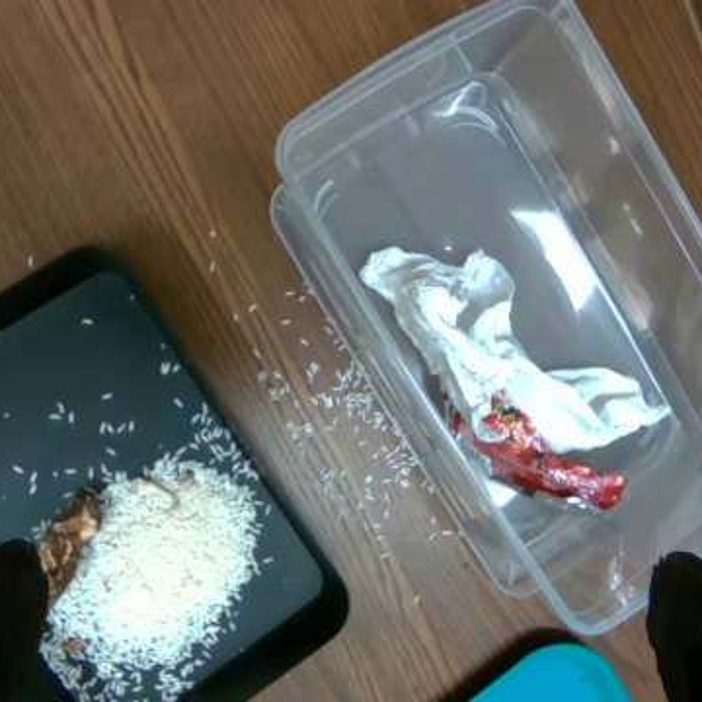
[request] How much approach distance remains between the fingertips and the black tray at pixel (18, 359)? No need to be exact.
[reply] 10 in
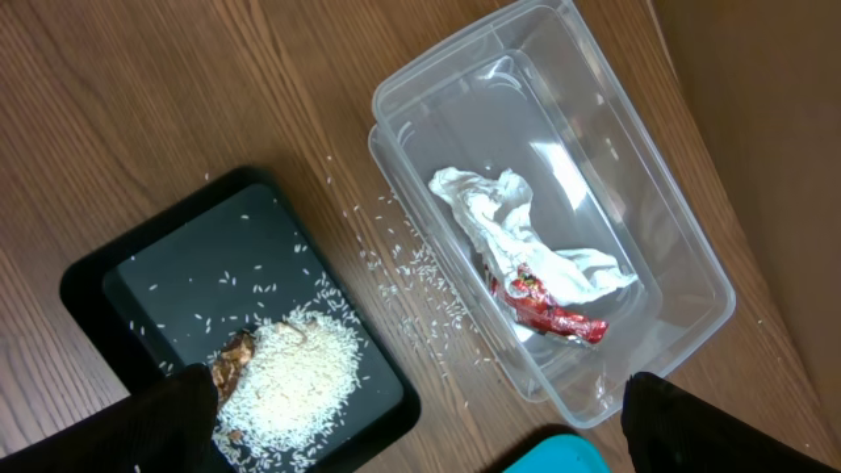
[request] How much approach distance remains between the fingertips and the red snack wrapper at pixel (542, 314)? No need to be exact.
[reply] 10 in
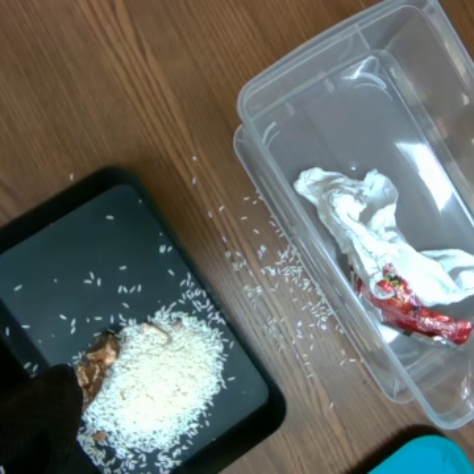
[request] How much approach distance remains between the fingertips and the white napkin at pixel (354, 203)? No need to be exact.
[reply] 11 in
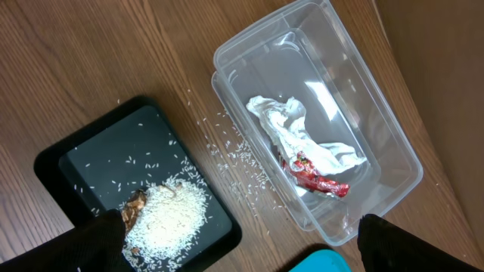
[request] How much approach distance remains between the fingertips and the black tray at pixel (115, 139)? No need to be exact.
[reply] 10 in
